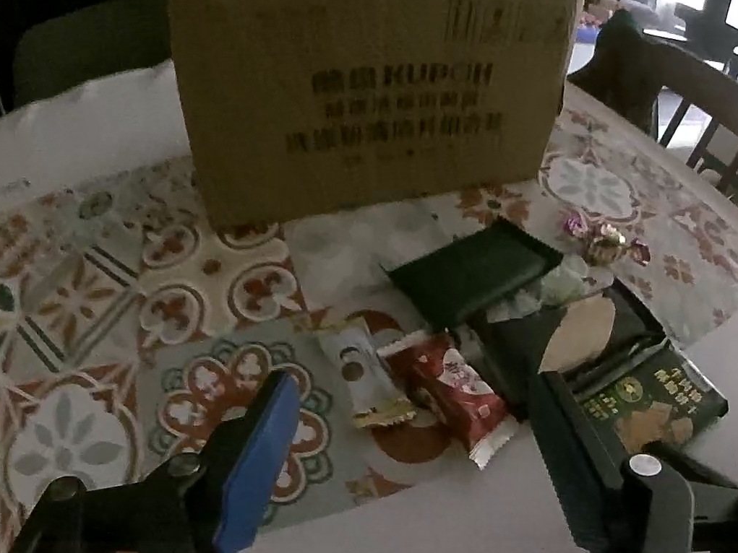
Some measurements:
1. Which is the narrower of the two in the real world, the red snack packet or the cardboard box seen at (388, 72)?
red snack packet
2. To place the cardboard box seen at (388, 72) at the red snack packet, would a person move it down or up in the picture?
down
